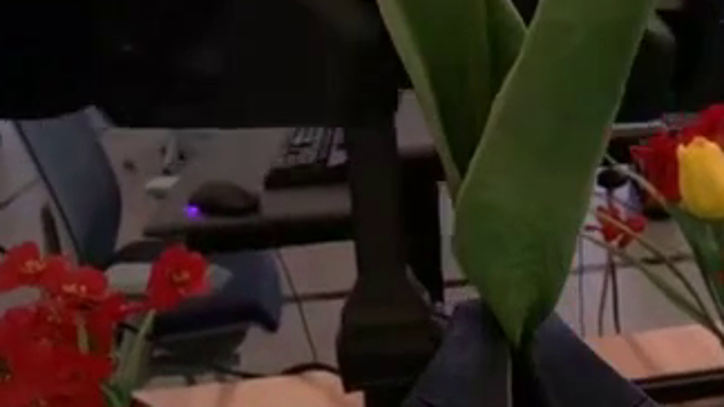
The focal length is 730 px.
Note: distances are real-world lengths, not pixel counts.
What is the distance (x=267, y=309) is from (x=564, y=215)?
1.47 metres

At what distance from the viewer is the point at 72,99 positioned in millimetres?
147

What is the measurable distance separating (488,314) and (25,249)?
337 millimetres

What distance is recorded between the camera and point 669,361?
2.278 ft

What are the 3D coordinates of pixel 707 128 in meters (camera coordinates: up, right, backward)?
(0.044, 0.205, -0.412)

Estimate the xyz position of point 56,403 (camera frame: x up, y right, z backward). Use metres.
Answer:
(-0.089, -0.134, -0.335)

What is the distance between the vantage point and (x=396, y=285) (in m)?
0.56

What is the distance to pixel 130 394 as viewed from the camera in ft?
1.20

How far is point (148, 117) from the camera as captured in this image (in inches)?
5.02

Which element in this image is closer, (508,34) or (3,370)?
(508,34)

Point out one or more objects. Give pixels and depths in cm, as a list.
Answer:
- leaves (506, 318): 9.9 cm

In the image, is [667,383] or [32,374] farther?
[667,383]

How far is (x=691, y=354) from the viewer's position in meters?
0.70

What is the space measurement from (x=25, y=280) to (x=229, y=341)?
4.034 ft

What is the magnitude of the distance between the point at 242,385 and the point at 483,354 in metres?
0.72

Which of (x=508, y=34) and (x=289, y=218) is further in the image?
(x=289, y=218)

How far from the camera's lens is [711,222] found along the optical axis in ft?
1.32

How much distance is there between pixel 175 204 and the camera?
1132 mm
